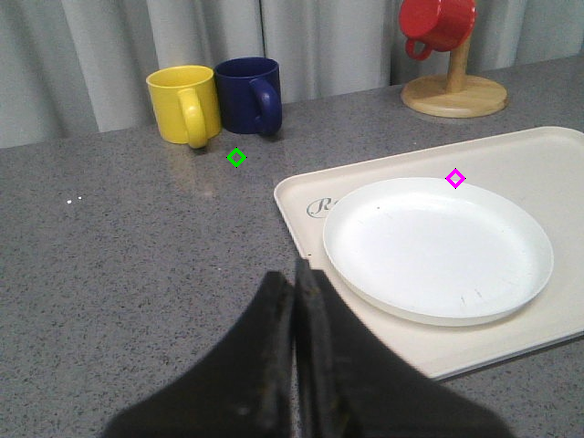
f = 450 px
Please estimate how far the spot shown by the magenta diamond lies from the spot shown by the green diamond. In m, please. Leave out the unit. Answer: 0.261
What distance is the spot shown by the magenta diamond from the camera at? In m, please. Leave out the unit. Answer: 0.488
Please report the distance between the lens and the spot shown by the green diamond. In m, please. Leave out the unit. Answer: 0.564
